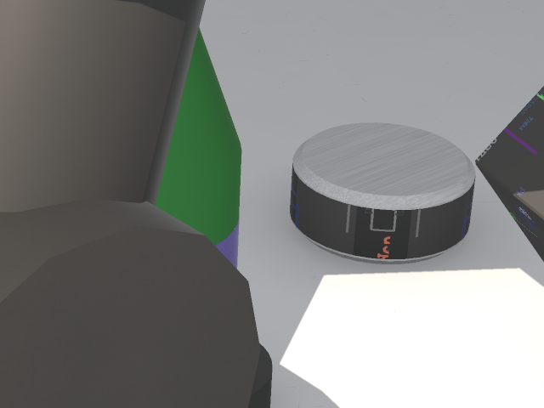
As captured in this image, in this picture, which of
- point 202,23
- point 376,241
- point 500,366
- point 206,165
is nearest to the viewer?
point 206,165

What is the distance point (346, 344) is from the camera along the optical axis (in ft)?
2.045

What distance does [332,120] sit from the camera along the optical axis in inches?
32.26

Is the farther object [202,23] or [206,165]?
[202,23]

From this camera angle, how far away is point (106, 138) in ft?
0.914

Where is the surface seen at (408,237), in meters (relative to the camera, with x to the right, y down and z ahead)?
(0.061, 0.015, 0.673)

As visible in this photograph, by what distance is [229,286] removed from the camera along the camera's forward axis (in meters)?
0.298

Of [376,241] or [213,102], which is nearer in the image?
[213,102]

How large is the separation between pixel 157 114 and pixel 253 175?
1.536 feet

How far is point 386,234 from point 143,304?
396 mm

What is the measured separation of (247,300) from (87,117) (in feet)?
0.176

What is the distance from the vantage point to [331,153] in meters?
0.702

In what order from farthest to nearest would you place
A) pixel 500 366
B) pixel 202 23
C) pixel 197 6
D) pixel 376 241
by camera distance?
pixel 202 23 → pixel 376 241 → pixel 500 366 → pixel 197 6

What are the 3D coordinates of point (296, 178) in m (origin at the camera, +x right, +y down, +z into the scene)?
(0.011, -0.012, 0.693)

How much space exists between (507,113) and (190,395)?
1.845ft

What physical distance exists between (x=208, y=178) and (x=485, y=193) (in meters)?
0.330

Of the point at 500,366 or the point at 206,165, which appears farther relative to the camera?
the point at 500,366

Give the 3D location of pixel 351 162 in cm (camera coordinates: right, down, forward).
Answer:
(3.7, -1.9, 69.4)

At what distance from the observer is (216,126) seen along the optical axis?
1.468 ft

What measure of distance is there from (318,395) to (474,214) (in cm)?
17.5

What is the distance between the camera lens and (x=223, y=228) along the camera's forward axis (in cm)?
45.9

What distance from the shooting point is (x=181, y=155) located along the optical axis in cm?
43.9

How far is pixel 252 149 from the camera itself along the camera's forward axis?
0.783 m
